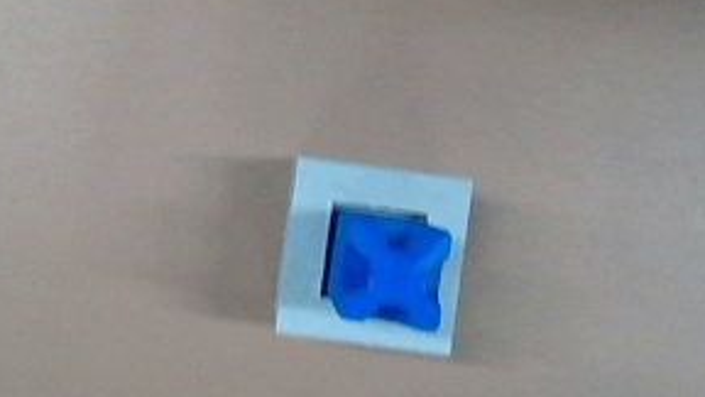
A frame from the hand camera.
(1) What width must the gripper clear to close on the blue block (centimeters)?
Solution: 5.4 centimeters
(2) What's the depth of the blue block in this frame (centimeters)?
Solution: 45.6 centimeters
